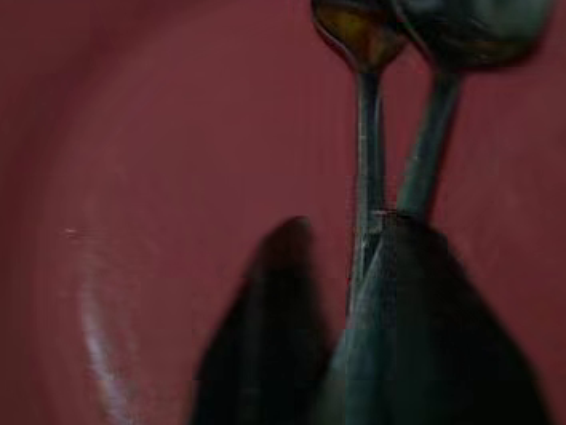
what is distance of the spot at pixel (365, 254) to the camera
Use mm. approx. 116 millimetres
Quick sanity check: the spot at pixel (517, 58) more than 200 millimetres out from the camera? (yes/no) no
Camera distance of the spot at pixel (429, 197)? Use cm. approx. 12.7 centimetres
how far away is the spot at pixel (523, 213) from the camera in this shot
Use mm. approx. 132 millimetres
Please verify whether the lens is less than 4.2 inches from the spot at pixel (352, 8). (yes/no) no
